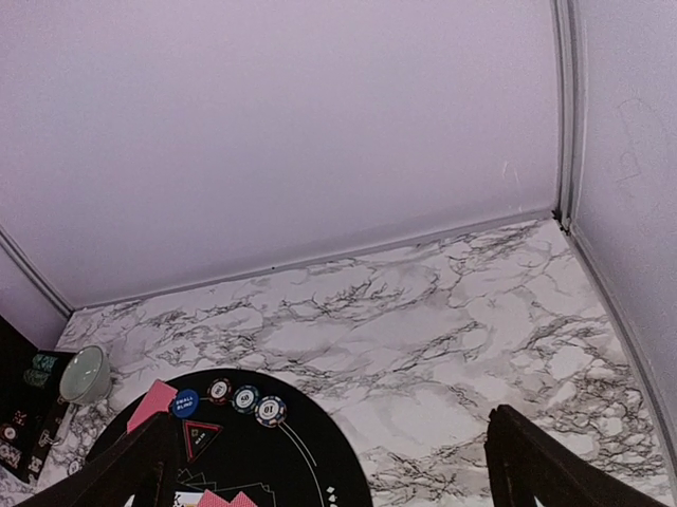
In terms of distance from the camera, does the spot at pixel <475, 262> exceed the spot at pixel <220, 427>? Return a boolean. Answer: True
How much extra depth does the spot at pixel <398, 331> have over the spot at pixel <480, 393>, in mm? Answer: About 106 mm
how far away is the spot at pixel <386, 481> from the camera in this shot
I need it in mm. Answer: About 332 mm
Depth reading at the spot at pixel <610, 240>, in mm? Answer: About 423 mm
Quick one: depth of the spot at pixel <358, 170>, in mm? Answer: About 541 mm
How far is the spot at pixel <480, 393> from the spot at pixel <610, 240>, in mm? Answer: About 301 mm
